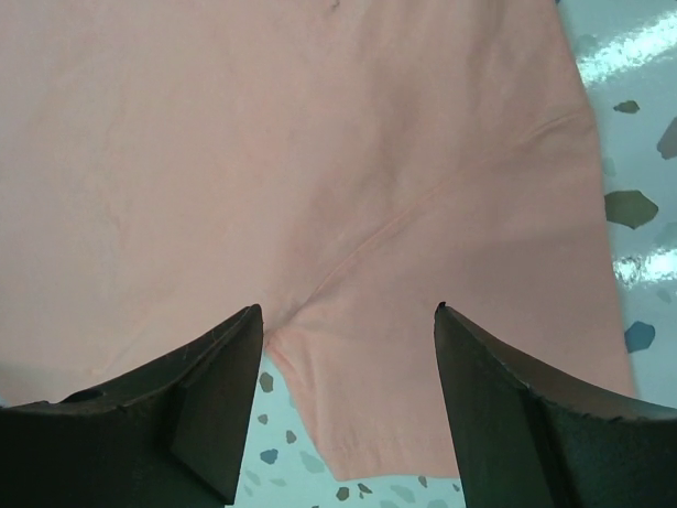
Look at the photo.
What's the distance to point (56, 32) from the camera position? Answer: 0.320 metres
What's the distance to point (235, 78) from the camera position? Answer: 0.256 metres
What's the distance to point (579, 136) from the camera position? Answer: 0.181 metres
What's the distance to point (284, 211) from the camera position? Answer: 0.259 metres
What's the distance to point (493, 79) from the camera position? Answer: 0.192 metres
What's the distance to point (391, 203) from the camera position? Answer: 0.227 metres
In this photo, does point (48, 211) lie less than 0.2 metres from the point the shot was taken from? True or false? Answer: false
